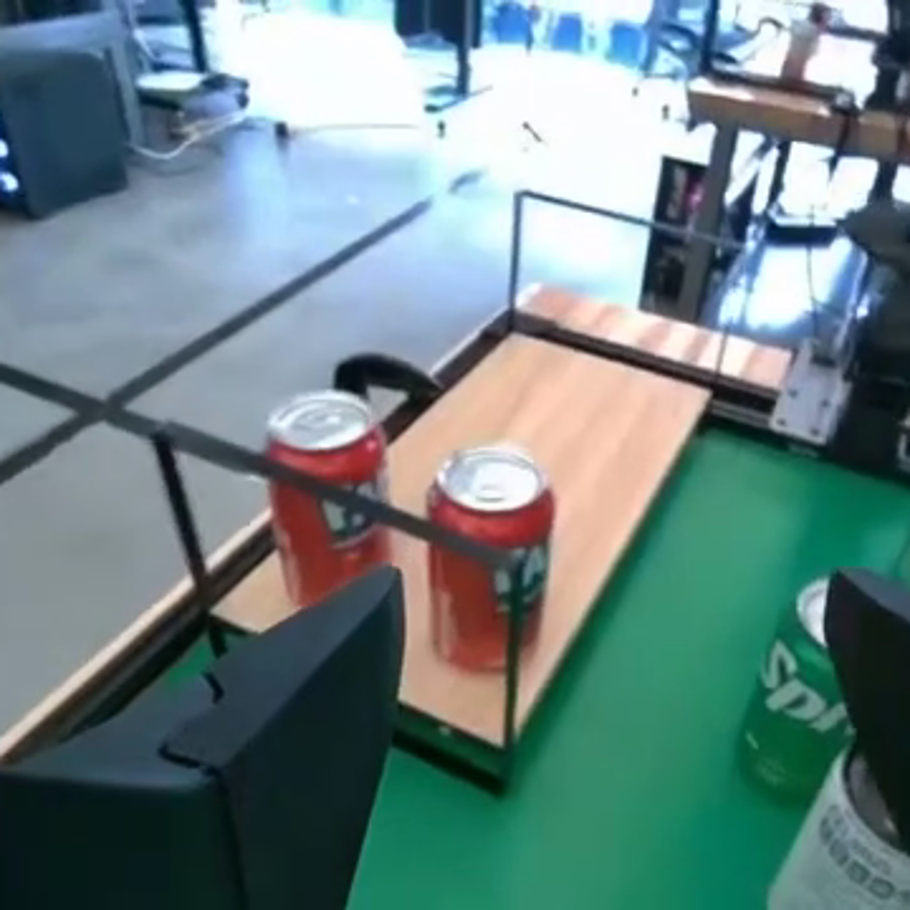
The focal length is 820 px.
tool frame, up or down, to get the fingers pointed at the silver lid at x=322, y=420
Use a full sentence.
In the tool frame, the vertical direction toward the silver lid at x=322, y=420 is down.
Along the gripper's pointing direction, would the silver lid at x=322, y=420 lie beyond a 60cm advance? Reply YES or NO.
NO
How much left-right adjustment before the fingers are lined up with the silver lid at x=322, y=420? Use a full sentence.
Measured sideways from the fingers, the position of the silver lid at x=322, y=420 is 12.9cm left.
